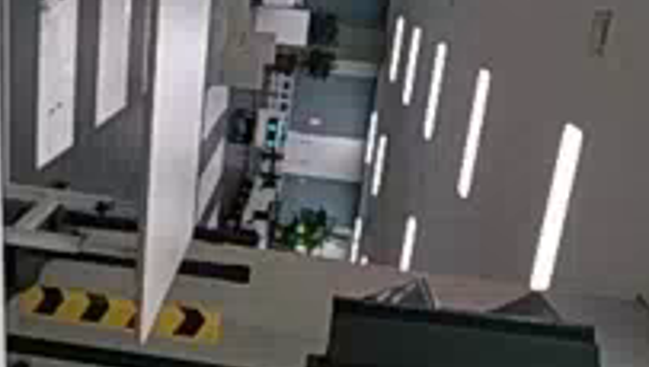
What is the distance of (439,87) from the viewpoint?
885.0 cm

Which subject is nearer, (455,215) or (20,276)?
(20,276)

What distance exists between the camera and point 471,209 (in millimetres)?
6745

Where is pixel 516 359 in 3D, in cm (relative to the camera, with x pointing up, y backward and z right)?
(-46.9, -196.3, 50.5)

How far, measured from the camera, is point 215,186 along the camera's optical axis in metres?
9.276

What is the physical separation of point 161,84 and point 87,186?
7.105 feet

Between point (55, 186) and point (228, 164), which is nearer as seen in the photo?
point (55, 186)

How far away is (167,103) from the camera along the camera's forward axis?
4.505 ft

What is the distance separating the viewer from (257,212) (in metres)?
11.181

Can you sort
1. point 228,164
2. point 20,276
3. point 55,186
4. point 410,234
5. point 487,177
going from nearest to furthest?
1. point 20,276
2. point 55,186
3. point 487,177
4. point 410,234
5. point 228,164

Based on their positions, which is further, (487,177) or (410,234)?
(410,234)

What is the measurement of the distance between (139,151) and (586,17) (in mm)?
2935

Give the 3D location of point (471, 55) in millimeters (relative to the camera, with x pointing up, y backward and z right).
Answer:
(1369, -7545, 1536)

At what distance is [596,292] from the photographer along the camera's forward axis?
3.976 m

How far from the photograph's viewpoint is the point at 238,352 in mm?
2714

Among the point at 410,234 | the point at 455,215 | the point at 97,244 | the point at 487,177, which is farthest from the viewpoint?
the point at 410,234

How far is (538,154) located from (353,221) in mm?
7500

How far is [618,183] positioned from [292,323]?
2057mm

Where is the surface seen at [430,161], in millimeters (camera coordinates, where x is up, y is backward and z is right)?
(292, -8918, 1288)

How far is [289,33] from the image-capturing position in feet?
35.959

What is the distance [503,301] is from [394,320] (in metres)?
1.374

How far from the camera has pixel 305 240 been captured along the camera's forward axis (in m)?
11.949

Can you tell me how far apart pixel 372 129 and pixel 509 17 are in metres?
5.999
